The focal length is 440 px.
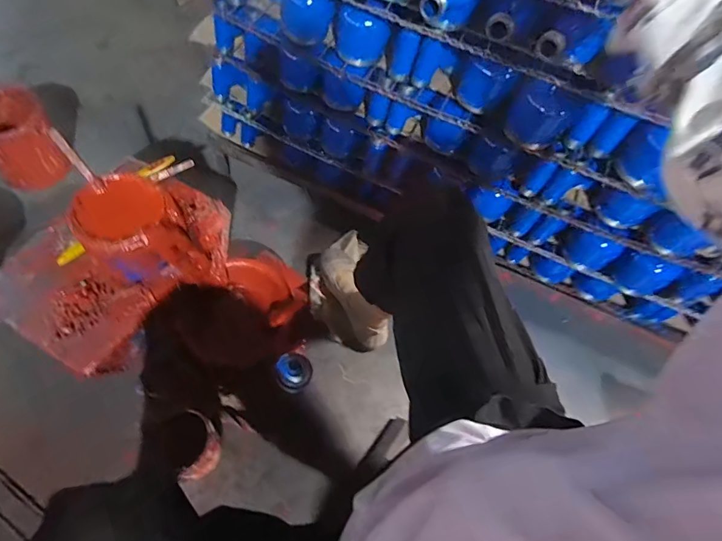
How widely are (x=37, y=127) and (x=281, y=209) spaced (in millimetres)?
623

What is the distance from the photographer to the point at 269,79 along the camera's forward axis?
85.0 cm

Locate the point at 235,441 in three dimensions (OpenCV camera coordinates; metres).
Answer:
(-0.229, 0.309, 0.769)

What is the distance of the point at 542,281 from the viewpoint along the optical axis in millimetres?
953

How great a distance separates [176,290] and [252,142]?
40.6cm

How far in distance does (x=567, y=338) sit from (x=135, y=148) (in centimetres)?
122.2

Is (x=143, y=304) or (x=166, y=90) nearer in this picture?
(x=143, y=304)

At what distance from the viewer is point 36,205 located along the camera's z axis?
1.040 m

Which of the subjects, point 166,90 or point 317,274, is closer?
point 317,274

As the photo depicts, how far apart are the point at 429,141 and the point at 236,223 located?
554mm

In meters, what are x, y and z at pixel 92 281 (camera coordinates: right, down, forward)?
(-0.474, 0.020, 0.720)

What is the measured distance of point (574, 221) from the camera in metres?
0.782

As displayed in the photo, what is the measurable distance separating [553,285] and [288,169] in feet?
2.049

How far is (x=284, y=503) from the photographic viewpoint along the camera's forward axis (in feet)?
2.432

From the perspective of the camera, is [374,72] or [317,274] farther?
[317,274]

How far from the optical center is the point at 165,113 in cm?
124.0

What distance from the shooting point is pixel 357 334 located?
89.7 centimetres

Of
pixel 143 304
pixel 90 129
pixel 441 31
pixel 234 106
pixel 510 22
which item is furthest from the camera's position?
pixel 90 129

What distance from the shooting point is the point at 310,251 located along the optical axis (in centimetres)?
106.7

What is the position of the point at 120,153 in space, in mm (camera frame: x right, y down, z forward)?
(-696, -338, 1188)

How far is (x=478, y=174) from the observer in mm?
796

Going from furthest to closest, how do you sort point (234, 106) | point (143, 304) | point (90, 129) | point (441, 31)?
point (90, 129), point (234, 106), point (143, 304), point (441, 31)

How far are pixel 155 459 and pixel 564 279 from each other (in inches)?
34.82
